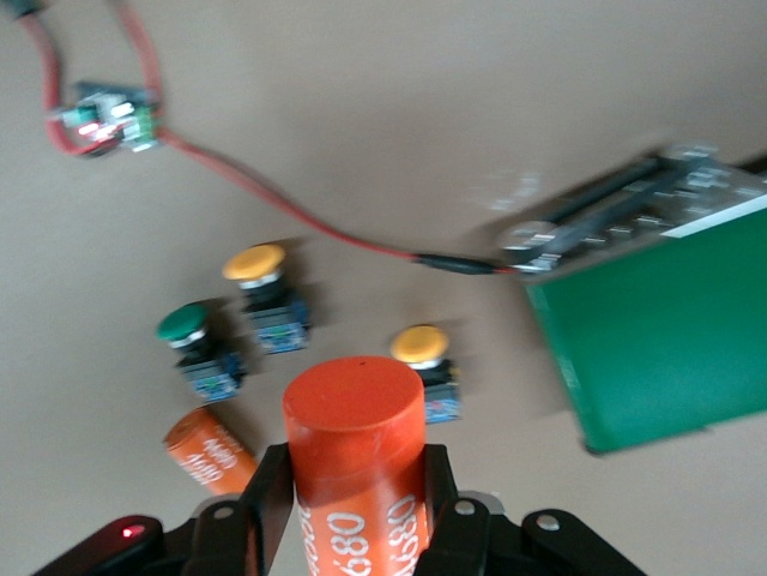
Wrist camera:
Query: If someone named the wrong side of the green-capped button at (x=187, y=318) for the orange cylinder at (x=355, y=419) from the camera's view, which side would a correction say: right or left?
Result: Right.
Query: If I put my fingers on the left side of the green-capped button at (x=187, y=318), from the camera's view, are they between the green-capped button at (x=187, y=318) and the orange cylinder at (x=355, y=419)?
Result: No.
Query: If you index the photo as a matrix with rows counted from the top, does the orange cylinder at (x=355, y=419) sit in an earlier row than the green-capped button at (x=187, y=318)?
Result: No.
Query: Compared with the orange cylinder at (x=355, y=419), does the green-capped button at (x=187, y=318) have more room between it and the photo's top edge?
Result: No.
